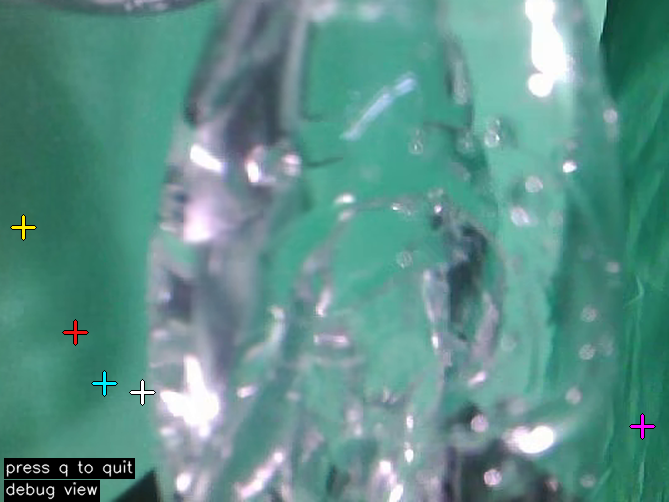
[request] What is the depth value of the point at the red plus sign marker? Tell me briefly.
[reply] The point at the red plus sign marker sits about 19.4 centimetres away.
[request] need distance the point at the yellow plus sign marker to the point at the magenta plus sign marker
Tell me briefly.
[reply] My estimate is 36.6 centimetres.
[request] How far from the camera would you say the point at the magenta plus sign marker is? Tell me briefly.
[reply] 38.5 centimetres, roughly.
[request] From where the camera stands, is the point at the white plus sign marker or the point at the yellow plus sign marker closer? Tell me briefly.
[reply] The point at the yellow plus sign marker is closer.
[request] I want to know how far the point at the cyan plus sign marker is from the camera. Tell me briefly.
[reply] 20.4 centimetres from the camera.
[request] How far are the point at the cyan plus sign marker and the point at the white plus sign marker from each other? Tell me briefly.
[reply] Around 1.5 centimetres.
